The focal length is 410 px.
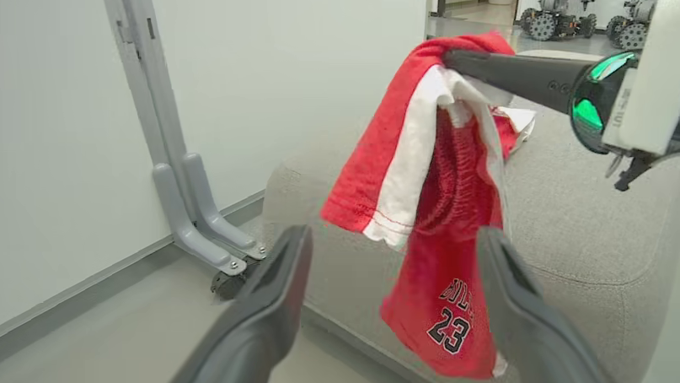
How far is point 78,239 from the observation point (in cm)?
77.2

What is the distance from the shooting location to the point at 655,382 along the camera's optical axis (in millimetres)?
606

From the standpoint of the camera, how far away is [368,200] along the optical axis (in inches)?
8.47

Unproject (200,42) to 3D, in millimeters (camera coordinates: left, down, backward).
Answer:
(269, -290, -849)

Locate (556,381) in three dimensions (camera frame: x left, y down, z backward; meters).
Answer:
(-0.036, 0.032, -0.063)

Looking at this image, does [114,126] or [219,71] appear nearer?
[114,126]

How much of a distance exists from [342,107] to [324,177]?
0.687 m

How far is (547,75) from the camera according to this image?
0.631 feet

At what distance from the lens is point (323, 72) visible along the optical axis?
3.738 feet

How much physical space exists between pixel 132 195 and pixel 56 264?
174 mm

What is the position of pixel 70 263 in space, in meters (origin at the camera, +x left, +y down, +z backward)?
(0.479, 0.130, -0.769)

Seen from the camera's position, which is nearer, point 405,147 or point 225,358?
point 225,358

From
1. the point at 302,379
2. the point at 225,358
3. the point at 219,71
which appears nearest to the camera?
the point at 225,358

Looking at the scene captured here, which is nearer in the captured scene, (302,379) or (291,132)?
(302,379)

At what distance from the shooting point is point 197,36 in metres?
0.844

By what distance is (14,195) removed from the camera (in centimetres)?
67.9

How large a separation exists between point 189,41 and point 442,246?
755 millimetres

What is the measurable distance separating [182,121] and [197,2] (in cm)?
22.5

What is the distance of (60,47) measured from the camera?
2.226 feet

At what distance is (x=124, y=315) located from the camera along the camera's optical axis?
0.813 m

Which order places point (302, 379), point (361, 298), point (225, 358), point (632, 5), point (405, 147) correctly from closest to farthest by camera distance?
point (225, 358), point (405, 147), point (361, 298), point (302, 379), point (632, 5)

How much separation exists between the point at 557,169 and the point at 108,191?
2.489 feet

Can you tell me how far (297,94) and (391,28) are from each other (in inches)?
17.52
